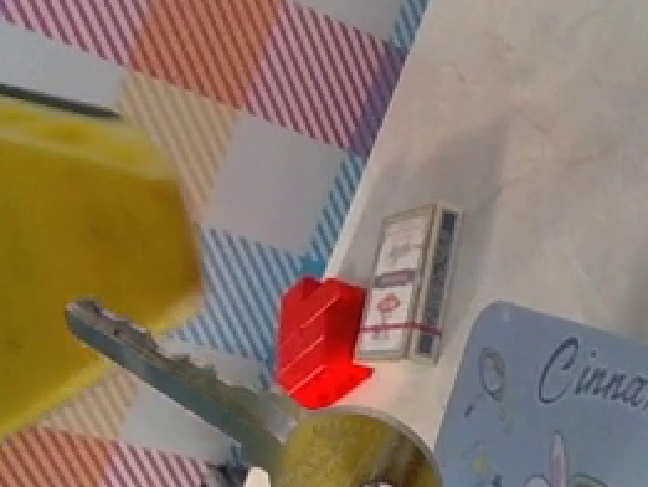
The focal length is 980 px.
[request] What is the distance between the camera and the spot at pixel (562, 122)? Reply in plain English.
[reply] About 47.2 centimetres.
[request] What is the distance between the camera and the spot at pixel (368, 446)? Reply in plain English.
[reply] About 9.4 centimetres.
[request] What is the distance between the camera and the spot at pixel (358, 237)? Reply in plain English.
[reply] About 64.1 centimetres.
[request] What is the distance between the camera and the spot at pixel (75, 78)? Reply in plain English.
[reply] About 66.2 centimetres.
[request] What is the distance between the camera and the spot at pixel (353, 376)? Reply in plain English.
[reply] About 57.2 centimetres.
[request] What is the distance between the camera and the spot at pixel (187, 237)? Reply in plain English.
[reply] About 12.5 centimetres.
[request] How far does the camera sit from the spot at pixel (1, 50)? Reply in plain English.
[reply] About 64.3 centimetres from the camera.
